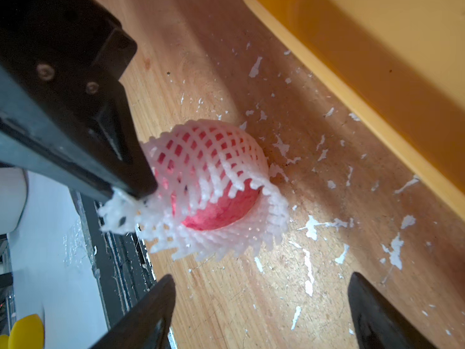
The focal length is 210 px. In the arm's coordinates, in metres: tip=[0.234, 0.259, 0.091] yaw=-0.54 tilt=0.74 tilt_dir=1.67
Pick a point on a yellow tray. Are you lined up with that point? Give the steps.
Yellow tray: pixel (443, 59)
Going straight down, the gripper lands at: (311, 245)
Gap right in the picture: about 0.086 m
Gap up in the picture: about 0.113 m
Picture right, in the arm's axes = (cos(yaw), sin(yaw)) = (cos(-0.54), sin(-0.54)) = (0.858, -0.514)
Picture up, in the arm's axes = (-sin(yaw), cos(yaw)) = (0.514, 0.858)
Move = gap right * picture right + gap up * picture up = 0.086 * (0.858, -0.514) + 0.113 * (0.514, 0.858) = (0.132, 0.053) m
Target = tip + move = (0.234, 0.259) + (0.132, 0.053) = (0.366, 0.312) m
Length of the move = sqrt(0.132^2 + 0.053^2) = 0.142 m
Lined up (within 0.02 m)? 0.142 >= 0.02, so no
